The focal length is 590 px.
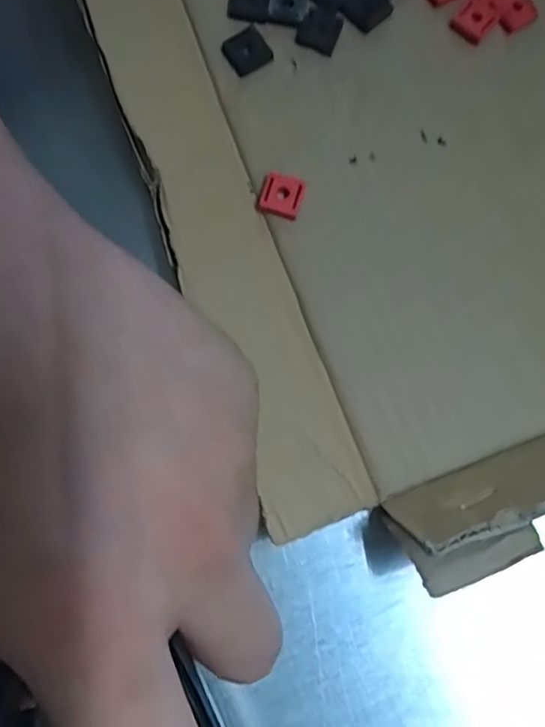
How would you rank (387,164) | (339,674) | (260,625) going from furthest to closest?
(387,164), (339,674), (260,625)

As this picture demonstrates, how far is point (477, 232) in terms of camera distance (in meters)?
0.214

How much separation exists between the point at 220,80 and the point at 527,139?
0.109 m

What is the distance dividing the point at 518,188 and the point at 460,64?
4.8cm

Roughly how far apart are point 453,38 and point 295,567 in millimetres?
188

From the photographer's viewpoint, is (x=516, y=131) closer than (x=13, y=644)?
No

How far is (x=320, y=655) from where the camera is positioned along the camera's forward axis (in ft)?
0.560

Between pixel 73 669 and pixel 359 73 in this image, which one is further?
pixel 359 73

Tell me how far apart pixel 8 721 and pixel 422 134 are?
0.207 m

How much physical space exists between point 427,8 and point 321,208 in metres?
0.087

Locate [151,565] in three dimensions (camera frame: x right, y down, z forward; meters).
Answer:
(-0.022, 0.037, 0.109)

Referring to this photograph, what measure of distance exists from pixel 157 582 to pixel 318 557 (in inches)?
3.05

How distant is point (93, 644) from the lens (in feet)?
0.340

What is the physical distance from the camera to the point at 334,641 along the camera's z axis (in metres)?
0.172

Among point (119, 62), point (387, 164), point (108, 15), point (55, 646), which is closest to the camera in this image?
point (55, 646)

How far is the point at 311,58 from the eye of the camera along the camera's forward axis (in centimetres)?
20.4

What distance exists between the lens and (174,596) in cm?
11.2

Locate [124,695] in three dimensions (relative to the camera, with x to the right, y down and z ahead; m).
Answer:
(-0.026, 0.059, 0.106)

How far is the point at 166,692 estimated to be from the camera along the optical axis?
109 mm

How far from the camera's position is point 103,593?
103mm

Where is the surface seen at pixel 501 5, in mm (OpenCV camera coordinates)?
(81, -127, 211)

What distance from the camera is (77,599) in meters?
0.102

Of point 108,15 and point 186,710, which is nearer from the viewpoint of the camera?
point 186,710
